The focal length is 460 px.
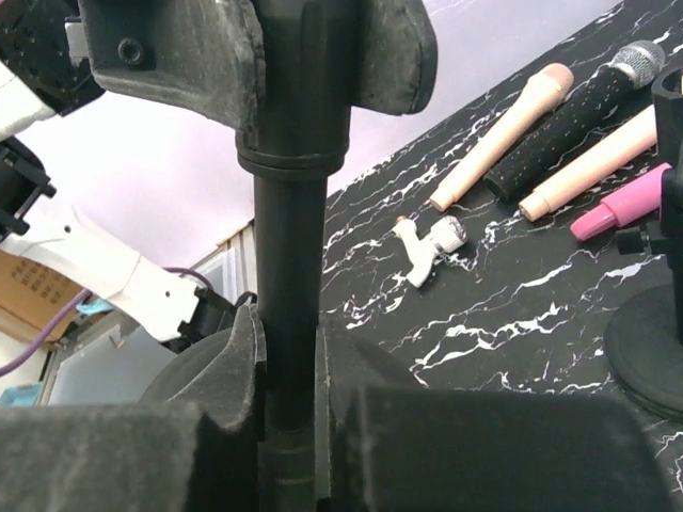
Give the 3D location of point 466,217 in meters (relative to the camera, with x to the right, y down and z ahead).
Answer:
(0.153, -0.048, 0.585)

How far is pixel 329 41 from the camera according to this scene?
0.08 meters

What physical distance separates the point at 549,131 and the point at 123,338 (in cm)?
78.3

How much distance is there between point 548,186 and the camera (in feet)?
1.68

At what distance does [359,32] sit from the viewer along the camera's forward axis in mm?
86

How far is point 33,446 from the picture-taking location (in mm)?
30

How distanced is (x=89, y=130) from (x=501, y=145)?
1.950 ft

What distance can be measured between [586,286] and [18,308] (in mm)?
955

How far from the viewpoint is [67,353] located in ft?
3.08

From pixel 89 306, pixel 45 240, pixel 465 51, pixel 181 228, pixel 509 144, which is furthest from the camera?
pixel 89 306

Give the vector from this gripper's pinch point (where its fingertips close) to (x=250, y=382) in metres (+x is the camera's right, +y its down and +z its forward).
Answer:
(-0.003, 0.003, -0.062)

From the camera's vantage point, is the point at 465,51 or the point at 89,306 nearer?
the point at 465,51

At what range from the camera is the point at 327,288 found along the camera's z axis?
641mm

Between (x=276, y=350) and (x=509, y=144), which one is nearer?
(x=276, y=350)

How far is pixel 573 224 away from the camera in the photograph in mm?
477

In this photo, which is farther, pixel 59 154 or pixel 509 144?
pixel 59 154

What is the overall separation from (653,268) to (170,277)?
46.9cm

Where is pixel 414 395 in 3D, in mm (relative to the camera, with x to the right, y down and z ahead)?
(5, 10, 35)

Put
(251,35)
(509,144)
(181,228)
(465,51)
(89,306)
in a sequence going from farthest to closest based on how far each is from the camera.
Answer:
(89,306), (181,228), (465,51), (509,144), (251,35)

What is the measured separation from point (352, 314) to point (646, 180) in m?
0.33

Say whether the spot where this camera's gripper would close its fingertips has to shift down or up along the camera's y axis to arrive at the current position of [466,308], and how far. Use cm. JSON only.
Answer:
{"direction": "down", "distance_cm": 3.6}

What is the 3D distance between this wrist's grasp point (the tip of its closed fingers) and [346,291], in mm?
470

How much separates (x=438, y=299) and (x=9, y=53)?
0.44m

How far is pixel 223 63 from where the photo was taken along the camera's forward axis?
0.07 m

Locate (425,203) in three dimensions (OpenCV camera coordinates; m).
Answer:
(0.112, -0.072, 0.642)

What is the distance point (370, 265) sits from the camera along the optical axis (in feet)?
2.04

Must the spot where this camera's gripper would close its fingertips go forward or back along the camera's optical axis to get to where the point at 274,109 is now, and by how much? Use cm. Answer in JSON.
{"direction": "back", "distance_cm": 6.3}
